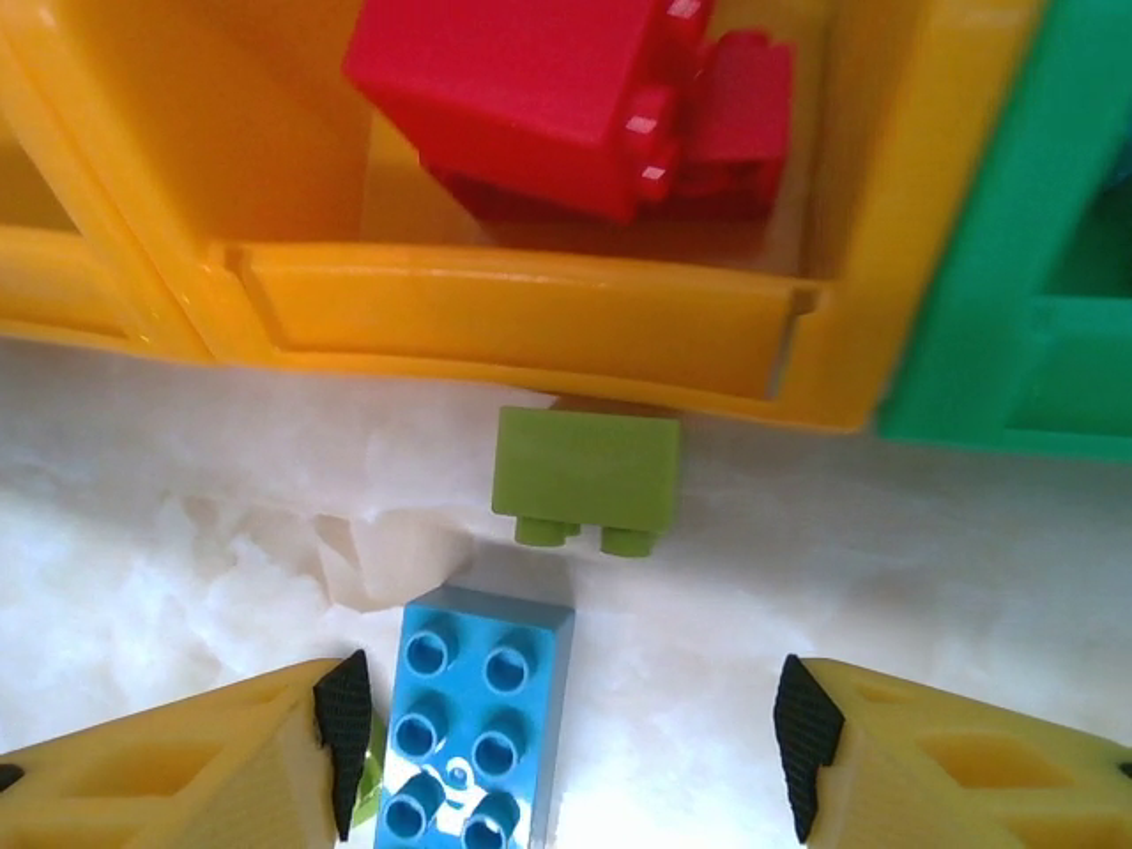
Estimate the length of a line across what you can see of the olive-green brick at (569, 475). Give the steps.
True size ≈ 3.2 cm
Edges: (493, 467), (678, 487)
Size in the image = √((678 - 493)² + (487 - 467)²) = 186 px
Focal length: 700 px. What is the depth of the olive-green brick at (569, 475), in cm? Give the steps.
Distance from the camera = focal length · true size / size in the image = 700 · 3.2 / 186 = 12.0 cm
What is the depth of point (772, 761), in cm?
14.2
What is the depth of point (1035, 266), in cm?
8.7
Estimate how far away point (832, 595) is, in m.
0.141
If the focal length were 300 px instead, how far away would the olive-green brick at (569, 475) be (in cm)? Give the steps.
Distance from the camera = focal length · true size / size in the image = 300 · 3.2 / 186 = 5.2 cm
